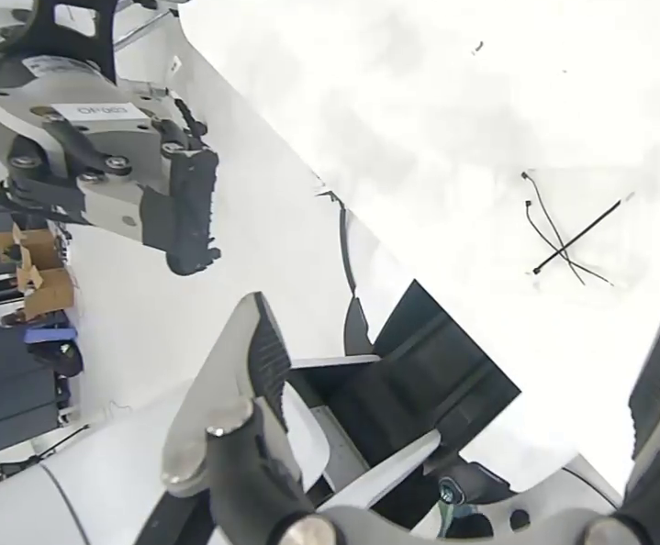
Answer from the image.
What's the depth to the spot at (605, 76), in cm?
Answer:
22.7 centimetres.
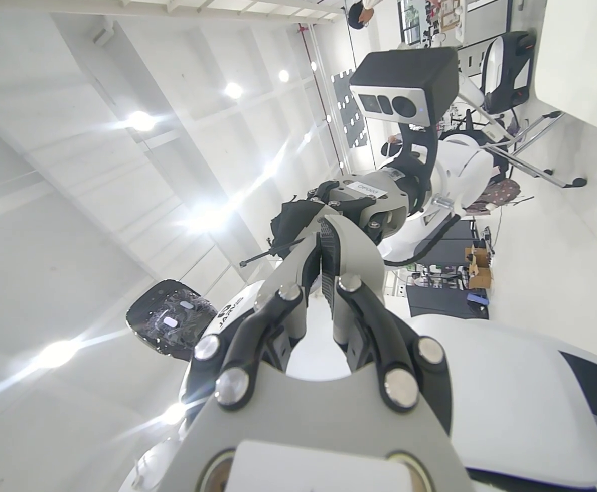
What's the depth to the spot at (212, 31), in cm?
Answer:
364.5 centimetres.
